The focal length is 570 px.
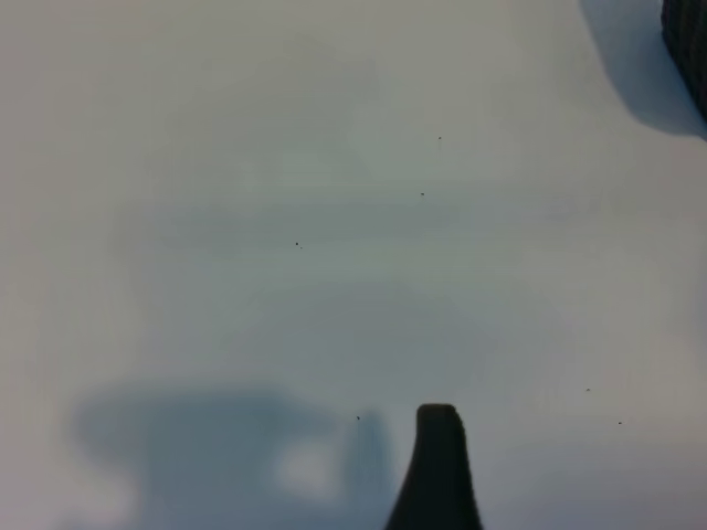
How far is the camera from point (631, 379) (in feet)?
0.988

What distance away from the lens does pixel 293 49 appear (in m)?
0.395

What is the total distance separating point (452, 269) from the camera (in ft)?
1.069

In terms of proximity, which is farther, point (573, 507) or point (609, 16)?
point (609, 16)

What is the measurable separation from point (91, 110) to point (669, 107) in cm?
37.6

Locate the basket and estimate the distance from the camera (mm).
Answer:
[687,45], 371 mm

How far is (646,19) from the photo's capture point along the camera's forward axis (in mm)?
410

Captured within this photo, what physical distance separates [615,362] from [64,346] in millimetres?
294

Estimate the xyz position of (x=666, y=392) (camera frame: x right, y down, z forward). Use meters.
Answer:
(0.159, 0.074, 0.299)

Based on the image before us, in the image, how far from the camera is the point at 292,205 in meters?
0.343

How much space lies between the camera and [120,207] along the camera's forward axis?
0.342m

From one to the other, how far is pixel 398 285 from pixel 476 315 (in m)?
0.046

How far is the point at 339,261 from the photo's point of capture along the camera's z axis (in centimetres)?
32.8

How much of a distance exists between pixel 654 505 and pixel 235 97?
331mm

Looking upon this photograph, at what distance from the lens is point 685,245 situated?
33.3 cm

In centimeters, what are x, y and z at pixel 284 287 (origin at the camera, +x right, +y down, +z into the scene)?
(-4.3, 2.1, 32.1)
